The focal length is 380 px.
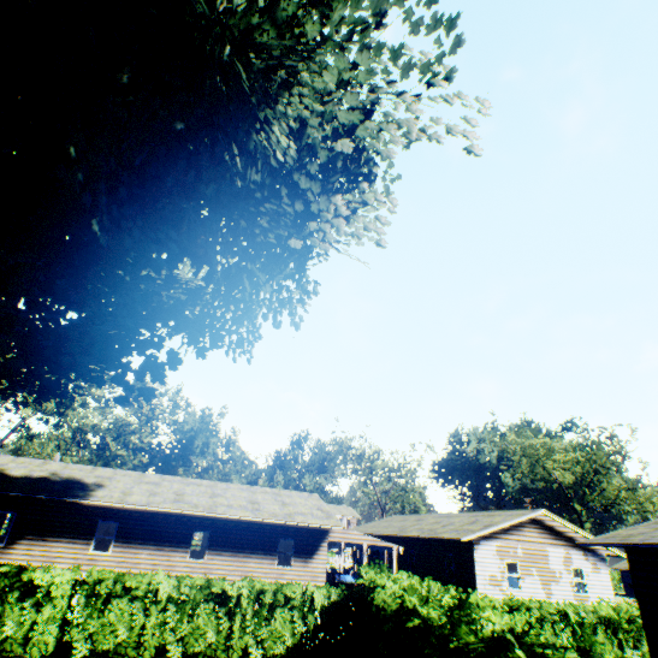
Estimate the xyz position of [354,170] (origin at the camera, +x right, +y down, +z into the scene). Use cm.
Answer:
(71, -474, 1190)

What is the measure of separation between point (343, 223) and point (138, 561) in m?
20.6

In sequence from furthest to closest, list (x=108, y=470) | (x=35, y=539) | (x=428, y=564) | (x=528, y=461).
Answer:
1. (x=528, y=461)
2. (x=428, y=564)
3. (x=108, y=470)
4. (x=35, y=539)

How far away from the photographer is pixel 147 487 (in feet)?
74.6

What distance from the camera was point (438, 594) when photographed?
26.1 ft

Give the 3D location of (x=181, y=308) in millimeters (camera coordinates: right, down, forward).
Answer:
(-5578, -739, 14191)

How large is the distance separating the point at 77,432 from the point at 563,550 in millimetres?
62125

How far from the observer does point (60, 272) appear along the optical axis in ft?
28.6

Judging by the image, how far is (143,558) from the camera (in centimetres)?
1970

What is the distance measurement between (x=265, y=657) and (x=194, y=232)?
14.2m

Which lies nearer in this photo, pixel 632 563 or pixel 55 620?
pixel 55 620

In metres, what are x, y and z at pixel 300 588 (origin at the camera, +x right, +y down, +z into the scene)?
(-1.03, 8.97, 12.75)

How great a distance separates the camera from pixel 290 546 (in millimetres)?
30127

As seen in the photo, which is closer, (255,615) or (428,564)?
(255,615)

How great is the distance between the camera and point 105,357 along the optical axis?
44.2 feet

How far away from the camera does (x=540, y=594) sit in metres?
23.3

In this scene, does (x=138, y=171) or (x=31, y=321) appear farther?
(x=31, y=321)

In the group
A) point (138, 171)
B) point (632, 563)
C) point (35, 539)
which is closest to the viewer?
point (138, 171)

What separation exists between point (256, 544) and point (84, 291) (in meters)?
19.3

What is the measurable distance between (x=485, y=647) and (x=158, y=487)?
2350 centimetres

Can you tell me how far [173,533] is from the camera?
20659 millimetres

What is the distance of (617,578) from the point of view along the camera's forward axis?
2625 inches

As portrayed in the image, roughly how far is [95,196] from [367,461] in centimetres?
6228
